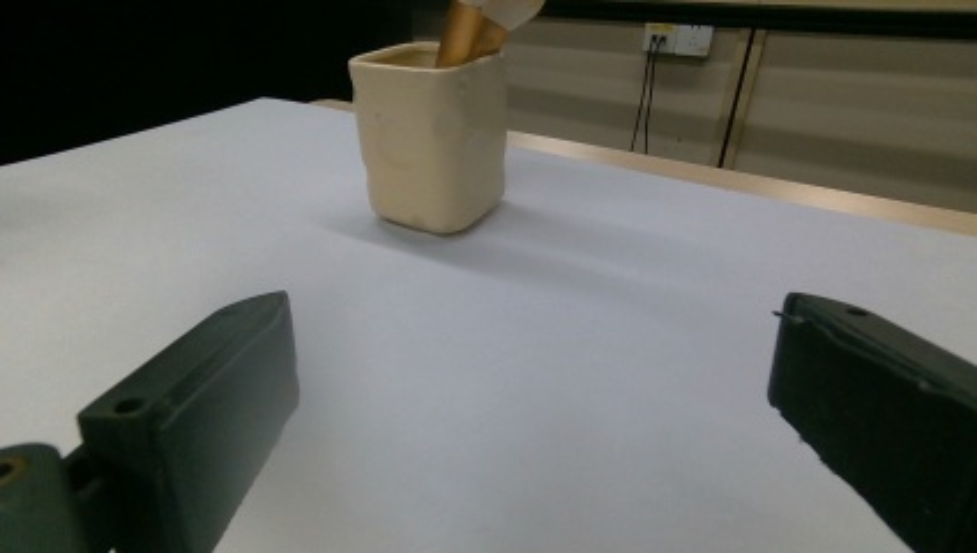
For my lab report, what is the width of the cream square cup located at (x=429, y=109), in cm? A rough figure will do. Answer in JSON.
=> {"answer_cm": 10}
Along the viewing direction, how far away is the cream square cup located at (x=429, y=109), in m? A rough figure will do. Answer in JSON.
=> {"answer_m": 0.29}
